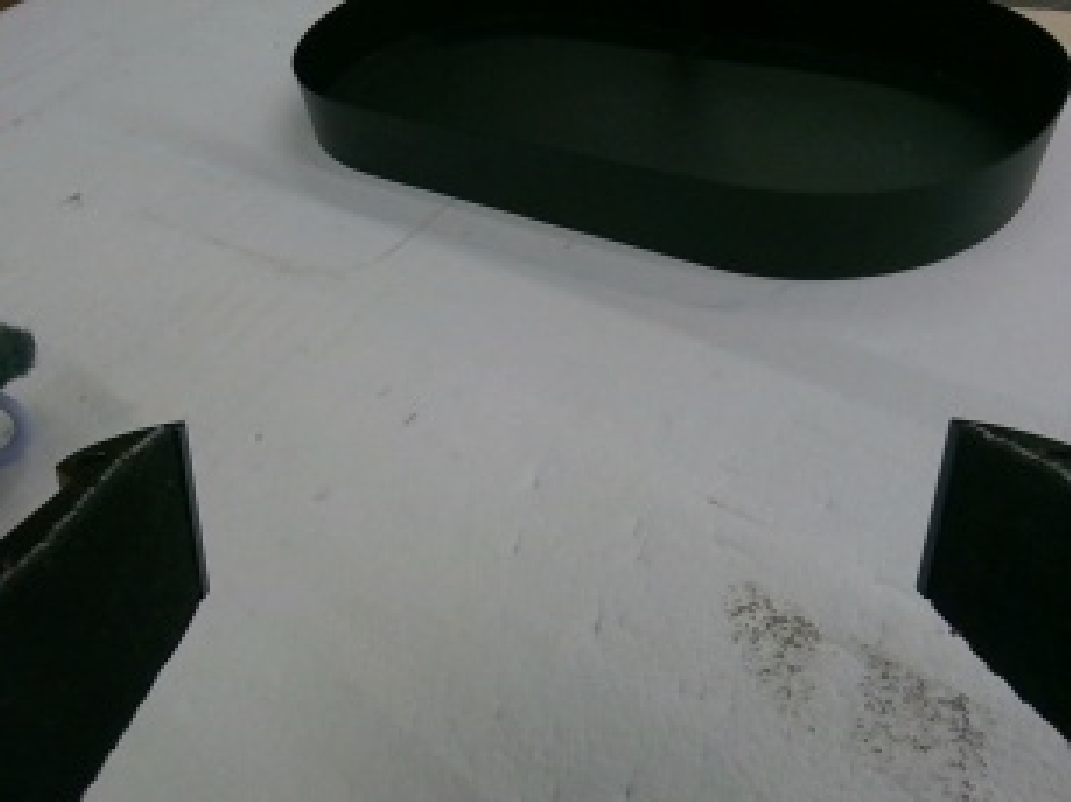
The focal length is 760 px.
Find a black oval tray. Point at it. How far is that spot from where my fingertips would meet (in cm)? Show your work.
Where the fingertips would meet: pixel (538, 464), depth ~ 11.2 cm
Black oval tray: pixel (803, 138), depth ~ 27.8 cm
Ahead = object depth - fingertip depth = 27.8 - 11.2 = 16.6 cm
Right of the fingertips ~ 11.0 cm
Down from the fingertips ~ -11.0 cm
Distance = sqrt(ahead**2 + right**2 + down**2) = sqrt(16.6**2 + 11.0**2 + (-11.0)**2) = 22.7 cm
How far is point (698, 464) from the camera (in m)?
0.189
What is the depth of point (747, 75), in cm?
31.5
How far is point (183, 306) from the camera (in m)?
0.266
